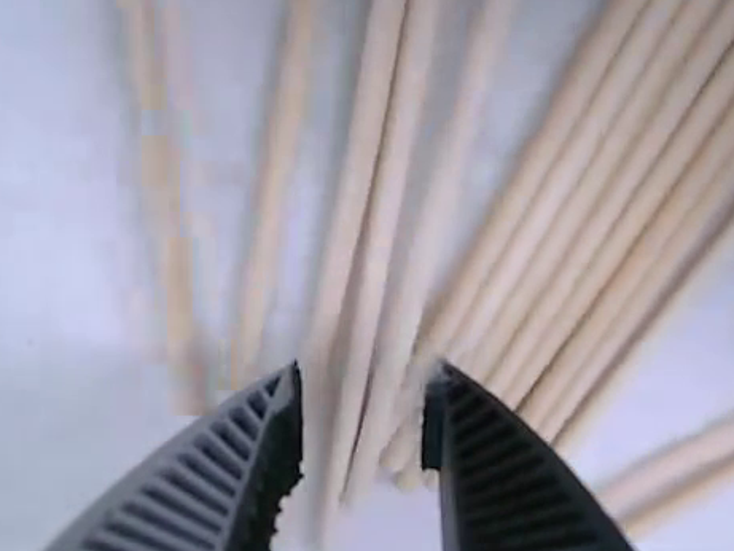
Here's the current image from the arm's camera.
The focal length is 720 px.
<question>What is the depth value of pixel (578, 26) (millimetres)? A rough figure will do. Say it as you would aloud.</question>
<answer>One hundred twenty-seven millimetres.</answer>
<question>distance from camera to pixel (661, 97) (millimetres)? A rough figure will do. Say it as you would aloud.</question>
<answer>One hundred thirty-five millimetres.</answer>
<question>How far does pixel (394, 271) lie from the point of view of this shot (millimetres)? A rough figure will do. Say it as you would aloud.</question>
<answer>One hundred forty-seven millimetres.</answer>
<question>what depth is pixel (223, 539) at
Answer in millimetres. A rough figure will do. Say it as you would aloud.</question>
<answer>Ninety millimetres.</answer>
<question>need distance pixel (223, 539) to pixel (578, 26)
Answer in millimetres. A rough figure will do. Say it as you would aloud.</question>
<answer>One hundred one millimetres.</answer>
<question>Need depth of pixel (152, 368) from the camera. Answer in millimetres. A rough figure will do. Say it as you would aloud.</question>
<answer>One hundred fifty-four millimetres.</answer>
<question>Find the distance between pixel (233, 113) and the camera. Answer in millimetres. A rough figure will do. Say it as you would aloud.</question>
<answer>One hundred thirty millimetres.</answer>
